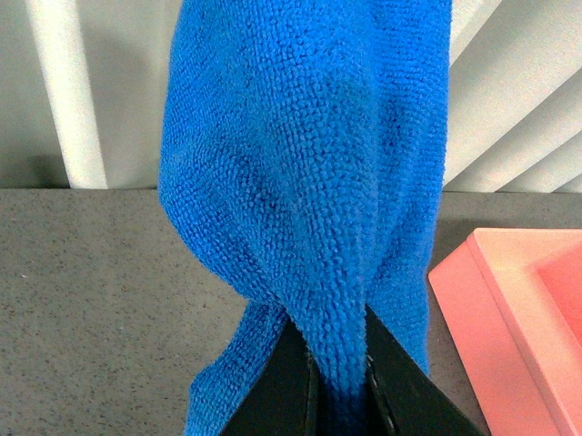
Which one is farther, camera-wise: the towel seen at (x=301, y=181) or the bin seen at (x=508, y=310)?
bin
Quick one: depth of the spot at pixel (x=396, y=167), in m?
0.112
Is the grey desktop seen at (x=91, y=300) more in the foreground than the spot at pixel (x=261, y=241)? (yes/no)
No.
